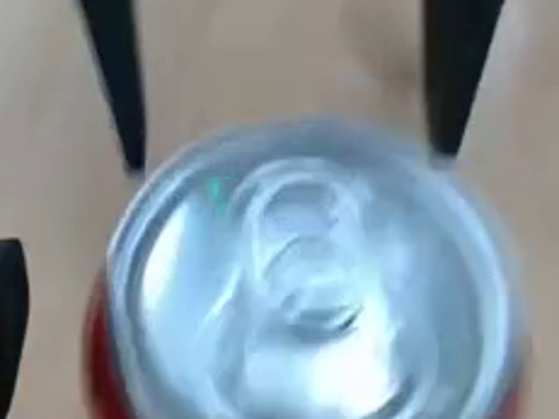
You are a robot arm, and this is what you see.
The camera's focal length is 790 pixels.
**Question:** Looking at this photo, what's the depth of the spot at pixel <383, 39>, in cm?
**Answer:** 29.0

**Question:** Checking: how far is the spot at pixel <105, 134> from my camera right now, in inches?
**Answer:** 10.5

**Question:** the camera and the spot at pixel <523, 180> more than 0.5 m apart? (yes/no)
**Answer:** No

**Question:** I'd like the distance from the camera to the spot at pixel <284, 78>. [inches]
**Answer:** 11.0

